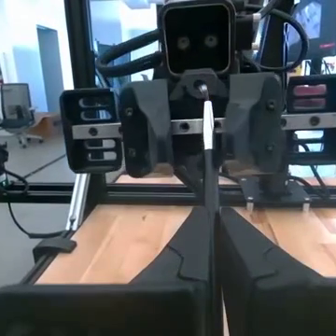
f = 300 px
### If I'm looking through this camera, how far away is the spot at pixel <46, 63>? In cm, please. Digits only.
497.2

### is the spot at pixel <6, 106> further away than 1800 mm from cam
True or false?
True.

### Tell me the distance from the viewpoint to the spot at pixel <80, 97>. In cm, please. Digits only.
20.5

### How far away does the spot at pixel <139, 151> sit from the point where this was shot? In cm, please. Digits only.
18.7

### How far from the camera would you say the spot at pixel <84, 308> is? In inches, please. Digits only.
1.4

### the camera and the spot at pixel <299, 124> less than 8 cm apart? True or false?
False.

